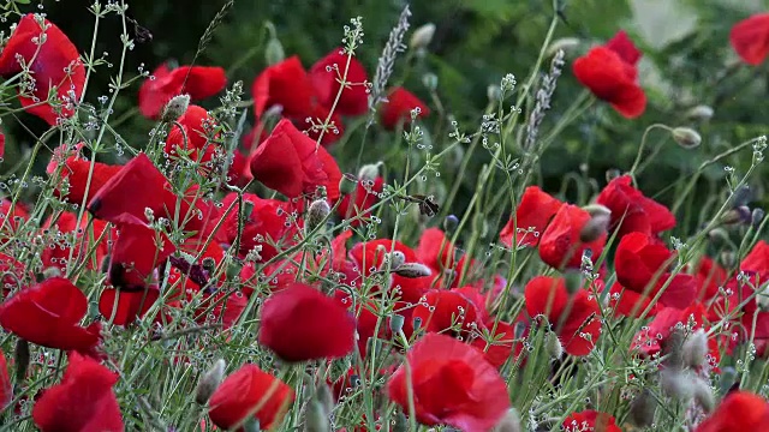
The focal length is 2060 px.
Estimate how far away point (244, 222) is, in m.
1.296
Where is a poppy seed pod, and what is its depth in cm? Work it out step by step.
Pixel: (209, 382)
Edges: (197, 402), (224, 360)
Size in pixels = √((224 − 197)² + (402 − 360)²) = 50 px
Physical size ≈ 2.6 cm
Depth = focal length × physical size / size in pixels = 2060 × 2.6 / 50 = 107.1 cm
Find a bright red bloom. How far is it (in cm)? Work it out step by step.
Pixel: (305, 325)
Edges: (262, 315), (353, 336)
Size in pixels = √((353 − 262)² + (336 − 315)²) = 93 px
Physical size ≈ 4.7 cm
Depth = focal length × physical size / size in pixels = 2060 × 4.7 / 93 = 104.1 cm
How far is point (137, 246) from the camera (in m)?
1.190
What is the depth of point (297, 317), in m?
1.031
